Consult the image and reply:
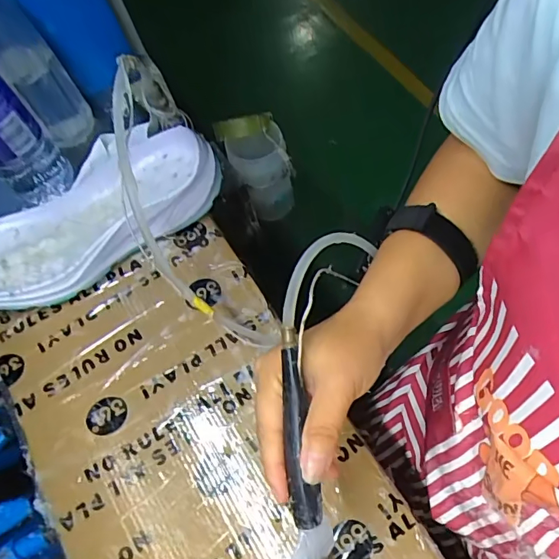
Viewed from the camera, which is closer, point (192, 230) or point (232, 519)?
point (232, 519)

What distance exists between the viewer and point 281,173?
650 millimetres

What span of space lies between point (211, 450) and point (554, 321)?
0.940 feet

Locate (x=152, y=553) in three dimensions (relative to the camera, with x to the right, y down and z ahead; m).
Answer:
(-0.095, 0.207, 0.350)

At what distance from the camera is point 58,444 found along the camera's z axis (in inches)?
16.12

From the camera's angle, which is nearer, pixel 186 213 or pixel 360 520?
pixel 360 520

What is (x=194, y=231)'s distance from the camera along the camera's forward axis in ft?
1.642

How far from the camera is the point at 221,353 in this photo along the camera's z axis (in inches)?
16.88

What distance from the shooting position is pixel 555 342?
0.193 metres

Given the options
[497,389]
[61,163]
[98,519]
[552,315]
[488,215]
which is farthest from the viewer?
[61,163]

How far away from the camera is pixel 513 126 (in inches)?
11.01

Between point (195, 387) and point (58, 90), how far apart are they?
348 mm

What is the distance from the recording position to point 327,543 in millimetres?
256

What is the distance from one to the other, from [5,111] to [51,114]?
0.088 metres

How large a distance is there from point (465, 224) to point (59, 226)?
1.269 ft

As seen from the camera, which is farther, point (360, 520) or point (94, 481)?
point (94, 481)

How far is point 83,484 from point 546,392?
35.5 cm

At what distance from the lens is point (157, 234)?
491mm

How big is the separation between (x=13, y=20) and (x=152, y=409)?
0.380m

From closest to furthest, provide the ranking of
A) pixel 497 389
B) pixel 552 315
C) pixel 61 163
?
pixel 552 315 → pixel 497 389 → pixel 61 163

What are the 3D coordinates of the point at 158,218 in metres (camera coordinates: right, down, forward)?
(-0.109, -0.053, 0.481)

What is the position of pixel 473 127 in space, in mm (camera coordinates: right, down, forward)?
(128, -99, 309)

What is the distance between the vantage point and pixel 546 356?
198mm
